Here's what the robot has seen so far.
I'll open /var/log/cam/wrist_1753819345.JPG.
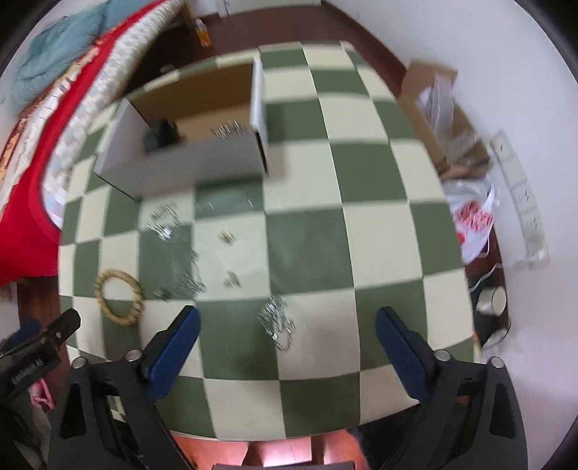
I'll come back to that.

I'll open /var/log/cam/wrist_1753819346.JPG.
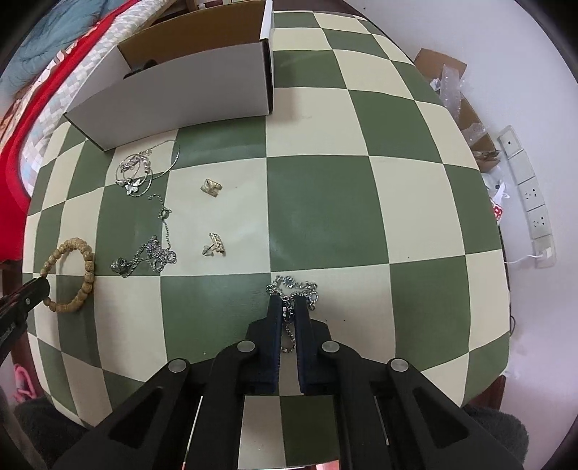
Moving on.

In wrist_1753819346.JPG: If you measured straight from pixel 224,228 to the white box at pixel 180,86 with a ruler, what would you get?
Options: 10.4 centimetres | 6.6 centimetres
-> 10.4 centimetres
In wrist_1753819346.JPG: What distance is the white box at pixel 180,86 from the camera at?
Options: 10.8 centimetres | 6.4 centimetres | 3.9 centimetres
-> 10.8 centimetres
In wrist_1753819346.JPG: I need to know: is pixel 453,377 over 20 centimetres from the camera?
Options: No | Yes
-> No
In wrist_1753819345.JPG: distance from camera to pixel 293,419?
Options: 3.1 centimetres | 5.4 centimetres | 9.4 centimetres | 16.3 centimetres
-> 16.3 centimetres
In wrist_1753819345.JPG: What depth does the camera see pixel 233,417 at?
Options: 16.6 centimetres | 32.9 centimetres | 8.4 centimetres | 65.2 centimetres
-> 16.6 centimetres
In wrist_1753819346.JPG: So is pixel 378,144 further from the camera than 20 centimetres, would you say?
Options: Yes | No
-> No
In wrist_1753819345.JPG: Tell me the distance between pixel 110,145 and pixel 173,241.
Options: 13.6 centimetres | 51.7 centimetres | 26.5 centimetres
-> 13.6 centimetres
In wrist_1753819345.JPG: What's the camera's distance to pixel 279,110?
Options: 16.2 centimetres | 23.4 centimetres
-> 23.4 centimetres
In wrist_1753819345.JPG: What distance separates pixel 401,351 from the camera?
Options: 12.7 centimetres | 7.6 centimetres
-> 7.6 centimetres
